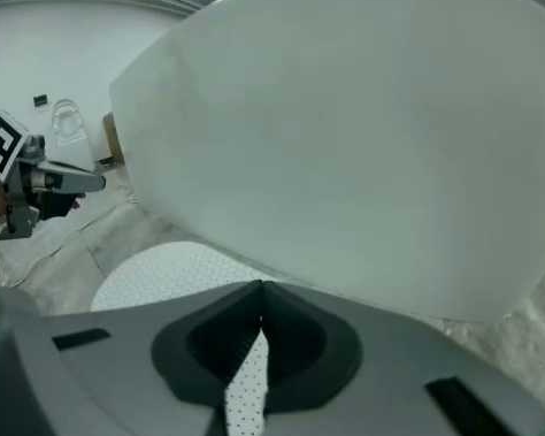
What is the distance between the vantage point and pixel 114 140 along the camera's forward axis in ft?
5.403

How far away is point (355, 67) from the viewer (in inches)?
6.67

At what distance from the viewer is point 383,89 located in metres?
0.171

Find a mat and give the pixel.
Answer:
[164,274]

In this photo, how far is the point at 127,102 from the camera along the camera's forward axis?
42.2 cm

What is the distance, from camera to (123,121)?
1.592ft

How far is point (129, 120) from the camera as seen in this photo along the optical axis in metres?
0.463

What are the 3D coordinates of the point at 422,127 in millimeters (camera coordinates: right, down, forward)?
(208, -117, 175)

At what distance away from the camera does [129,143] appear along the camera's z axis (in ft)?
1.739

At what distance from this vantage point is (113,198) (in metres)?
0.862
